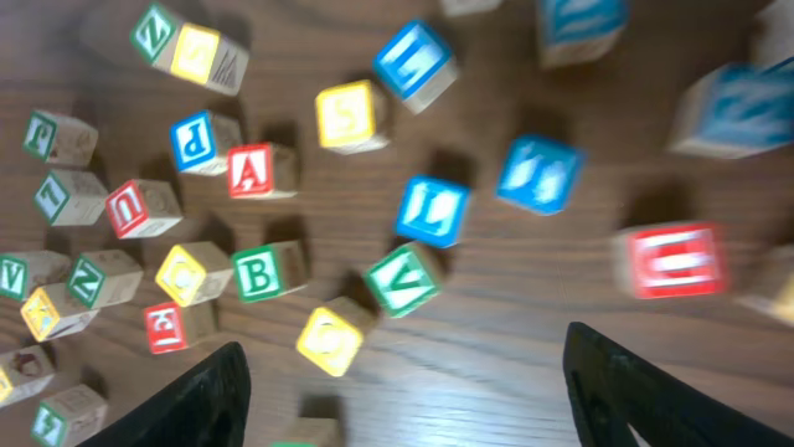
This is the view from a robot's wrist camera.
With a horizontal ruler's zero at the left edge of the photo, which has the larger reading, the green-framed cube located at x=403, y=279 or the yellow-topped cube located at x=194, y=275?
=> the green-framed cube
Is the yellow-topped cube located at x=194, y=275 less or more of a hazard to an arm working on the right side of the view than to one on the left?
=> less
